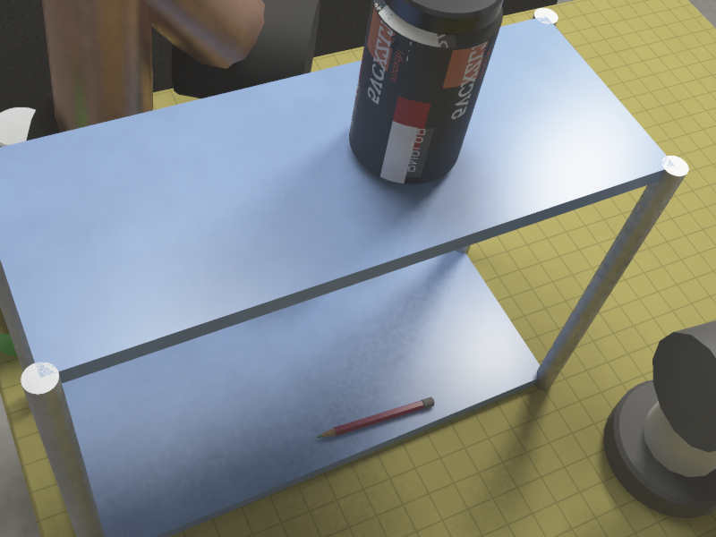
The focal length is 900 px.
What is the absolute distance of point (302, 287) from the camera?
54.2 centimetres

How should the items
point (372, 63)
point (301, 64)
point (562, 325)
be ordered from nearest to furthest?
1. point (372, 63)
2. point (301, 64)
3. point (562, 325)

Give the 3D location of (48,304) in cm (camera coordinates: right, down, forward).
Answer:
(-17.6, 2.1, 51.2)

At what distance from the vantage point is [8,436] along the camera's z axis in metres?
1.662

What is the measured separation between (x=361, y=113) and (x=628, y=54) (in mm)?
771

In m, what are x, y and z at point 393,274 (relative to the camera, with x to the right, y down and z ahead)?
(0.037, 0.006, 0.941)

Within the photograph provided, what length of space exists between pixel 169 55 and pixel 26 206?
2.665 ft

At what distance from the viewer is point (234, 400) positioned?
0.833 metres

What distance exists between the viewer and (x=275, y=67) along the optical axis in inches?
30.68

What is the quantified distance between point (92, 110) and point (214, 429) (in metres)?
0.298

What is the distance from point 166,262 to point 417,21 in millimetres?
203

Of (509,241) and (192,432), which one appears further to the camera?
(509,241)

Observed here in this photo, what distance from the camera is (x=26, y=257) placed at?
0.529 m

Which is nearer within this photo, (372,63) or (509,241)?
(372,63)

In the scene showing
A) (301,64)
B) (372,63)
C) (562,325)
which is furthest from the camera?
(562,325)

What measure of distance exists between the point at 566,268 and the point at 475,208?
426mm

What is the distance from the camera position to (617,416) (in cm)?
85.3

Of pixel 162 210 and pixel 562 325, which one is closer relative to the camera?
pixel 162 210

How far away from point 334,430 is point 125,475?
0.186m

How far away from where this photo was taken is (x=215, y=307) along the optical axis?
0.526 metres

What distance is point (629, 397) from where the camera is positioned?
866 millimetres

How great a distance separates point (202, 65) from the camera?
783 millimetres

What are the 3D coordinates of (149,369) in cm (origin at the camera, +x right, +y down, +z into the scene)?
(-19.4, 9.4, 84.1)
